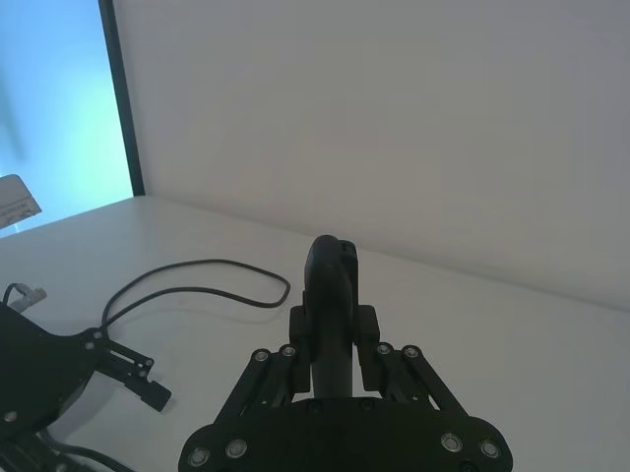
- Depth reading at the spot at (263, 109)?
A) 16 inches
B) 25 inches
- B) 25 inches
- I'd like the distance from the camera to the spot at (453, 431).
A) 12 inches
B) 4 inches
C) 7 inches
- B) 4 inches
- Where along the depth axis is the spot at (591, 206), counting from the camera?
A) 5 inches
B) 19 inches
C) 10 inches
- B) 19 inches
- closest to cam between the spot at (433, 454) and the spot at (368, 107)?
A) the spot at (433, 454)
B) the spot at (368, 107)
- A) the spot at (433, 454)
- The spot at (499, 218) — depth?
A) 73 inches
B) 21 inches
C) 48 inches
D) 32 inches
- B) 21 inches
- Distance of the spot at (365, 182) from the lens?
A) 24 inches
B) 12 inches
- A) 24 inches
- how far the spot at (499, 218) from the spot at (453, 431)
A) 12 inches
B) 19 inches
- B) 19 inches
